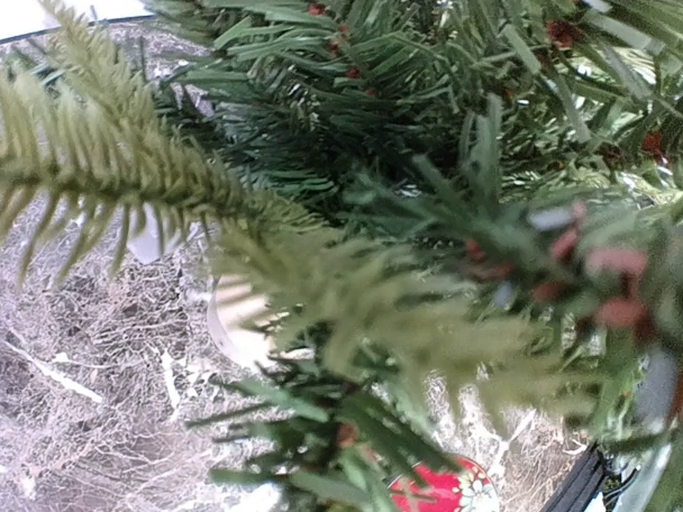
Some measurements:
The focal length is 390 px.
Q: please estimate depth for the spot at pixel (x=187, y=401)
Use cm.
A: Approximately 25cm.
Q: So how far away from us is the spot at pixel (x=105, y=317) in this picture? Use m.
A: It's roughly 0.24m from the lens.
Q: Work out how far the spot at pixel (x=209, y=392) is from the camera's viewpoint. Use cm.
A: 26cm, roughly.
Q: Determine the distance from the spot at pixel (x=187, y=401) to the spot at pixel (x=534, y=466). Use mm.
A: It comes to 377mm.
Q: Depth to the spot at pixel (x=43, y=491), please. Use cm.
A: Roughly 17cm from the viewpoint.
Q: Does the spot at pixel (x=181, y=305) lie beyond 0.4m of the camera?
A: No
